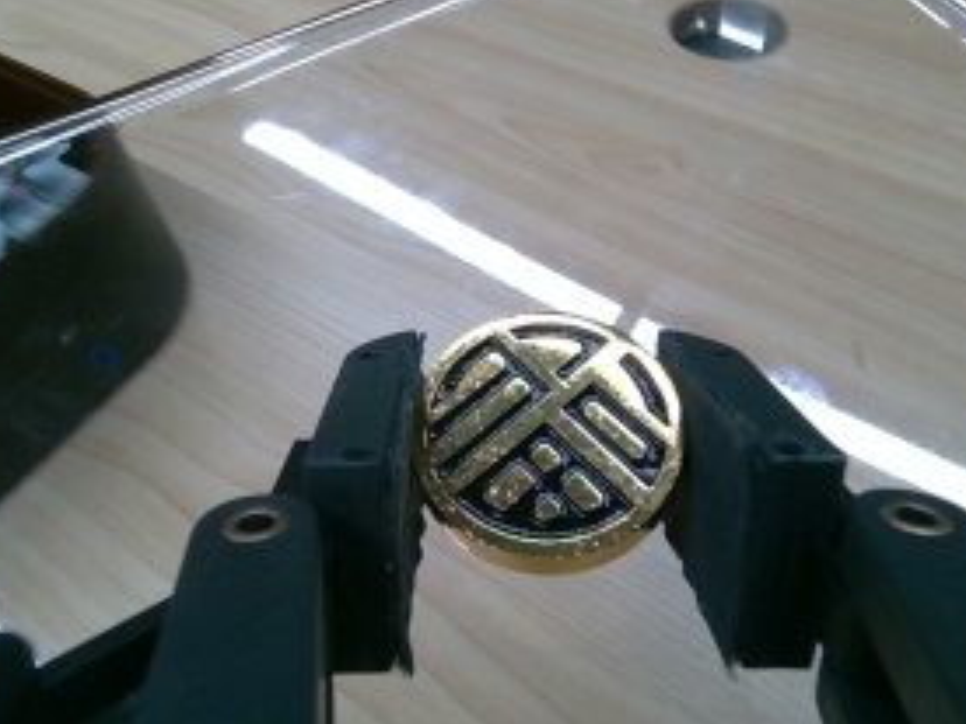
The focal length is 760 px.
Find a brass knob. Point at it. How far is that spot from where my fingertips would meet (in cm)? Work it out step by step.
Where the fingertips would meet: at (531, 379), depth ≈ 11.2 cm
Brass knob: at (547, 445), depth ≈ 8.9 cm
Forward = object depth - fingertip depth = 8.9 - 11.2 = -2.3 cm
Right of the fingertips ≈ 0.0 cm
Down from the fingertips ≈ 0.6 cm
Total distance = sqrt(forward^2 + right^2 + down^2) = sqrt((-2.3)^2 + 0.0^2 + 0.6^2) = 2.4 cm
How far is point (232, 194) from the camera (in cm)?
29.2
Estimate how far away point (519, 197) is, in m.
0.28
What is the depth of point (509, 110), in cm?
30.7
